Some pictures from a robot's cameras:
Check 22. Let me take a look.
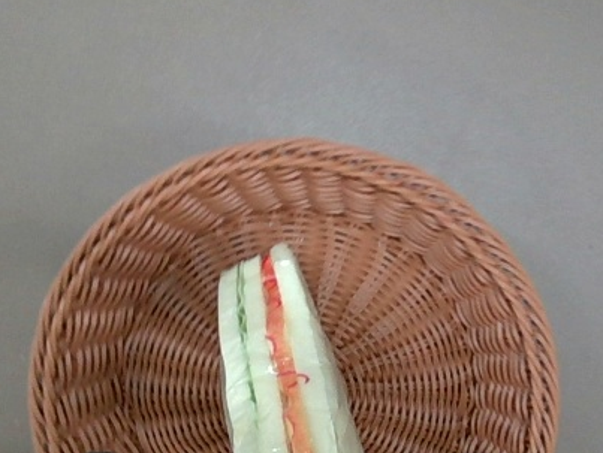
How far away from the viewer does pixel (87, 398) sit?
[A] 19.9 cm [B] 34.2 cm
[B]
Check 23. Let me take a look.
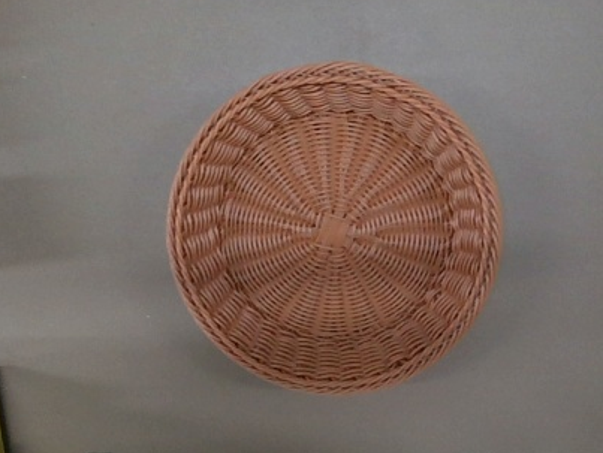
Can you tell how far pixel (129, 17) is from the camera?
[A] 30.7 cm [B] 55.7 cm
[B]
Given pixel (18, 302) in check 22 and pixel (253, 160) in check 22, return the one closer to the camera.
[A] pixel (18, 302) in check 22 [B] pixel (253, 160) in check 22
[B]
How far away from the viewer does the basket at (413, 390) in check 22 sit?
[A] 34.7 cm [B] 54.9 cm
[A]
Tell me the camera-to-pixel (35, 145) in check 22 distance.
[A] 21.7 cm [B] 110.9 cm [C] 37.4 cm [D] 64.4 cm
[C]
